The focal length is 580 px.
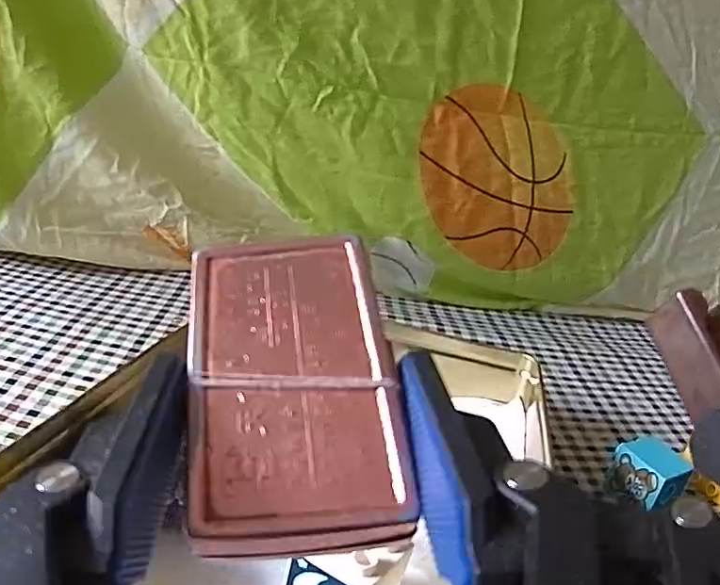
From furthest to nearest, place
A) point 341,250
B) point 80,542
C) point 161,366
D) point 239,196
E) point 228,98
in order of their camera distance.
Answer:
point 239,196 > point 228,98 > point 341,250 > point 161,366 > point 80,542

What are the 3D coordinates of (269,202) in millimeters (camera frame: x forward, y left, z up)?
(487, 78, 77)

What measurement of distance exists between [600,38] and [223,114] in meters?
0.34

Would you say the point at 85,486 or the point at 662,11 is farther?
the point at 662,11

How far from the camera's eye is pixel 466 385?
0.36m

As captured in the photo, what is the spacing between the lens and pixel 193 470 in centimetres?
10.0

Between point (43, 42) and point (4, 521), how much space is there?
46.1cm

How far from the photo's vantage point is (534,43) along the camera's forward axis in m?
0.44

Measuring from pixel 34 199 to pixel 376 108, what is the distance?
307 millimetres

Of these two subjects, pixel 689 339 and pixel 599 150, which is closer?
pixel 689 339

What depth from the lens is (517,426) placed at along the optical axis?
0.32 meters

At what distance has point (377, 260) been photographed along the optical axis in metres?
0.52

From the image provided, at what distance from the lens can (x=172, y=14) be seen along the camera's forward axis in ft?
1.32

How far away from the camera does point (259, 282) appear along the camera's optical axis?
0.430 feet

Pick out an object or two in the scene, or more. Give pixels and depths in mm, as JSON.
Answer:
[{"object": "brown box", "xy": [294, 379], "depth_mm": 114}]

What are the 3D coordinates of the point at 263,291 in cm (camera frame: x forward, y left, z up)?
(12.9, 2.2, 0.0)

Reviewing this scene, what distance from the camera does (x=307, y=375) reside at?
4.52 inches

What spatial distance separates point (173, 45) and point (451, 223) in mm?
277
